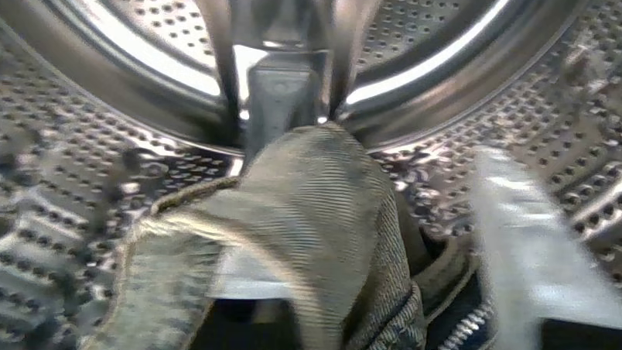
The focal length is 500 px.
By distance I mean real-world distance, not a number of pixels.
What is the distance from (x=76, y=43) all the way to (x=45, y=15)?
0.113ft

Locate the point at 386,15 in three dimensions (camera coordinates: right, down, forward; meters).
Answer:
(0.080, -0.168, 0.523)

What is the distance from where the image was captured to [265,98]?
21.39 inches

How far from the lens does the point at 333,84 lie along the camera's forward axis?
0.56 metres

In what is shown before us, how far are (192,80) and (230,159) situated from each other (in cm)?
9.3

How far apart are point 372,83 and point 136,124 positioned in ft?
0.82

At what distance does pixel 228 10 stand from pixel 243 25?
21 millimetres

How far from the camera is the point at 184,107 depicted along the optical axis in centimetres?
55.3

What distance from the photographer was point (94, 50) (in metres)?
0.51

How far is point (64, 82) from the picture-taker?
496mm

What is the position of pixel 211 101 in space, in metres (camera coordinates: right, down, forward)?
(-0.108, -0.080, 0.561)

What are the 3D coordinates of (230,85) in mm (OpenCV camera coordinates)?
(-86, -98, 561)

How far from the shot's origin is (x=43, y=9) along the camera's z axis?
0.48 m

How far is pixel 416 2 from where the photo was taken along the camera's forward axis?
0.51 m

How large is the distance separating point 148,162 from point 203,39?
141mm

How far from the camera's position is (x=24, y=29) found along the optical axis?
0.48 m

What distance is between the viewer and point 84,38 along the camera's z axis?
0.51 metres
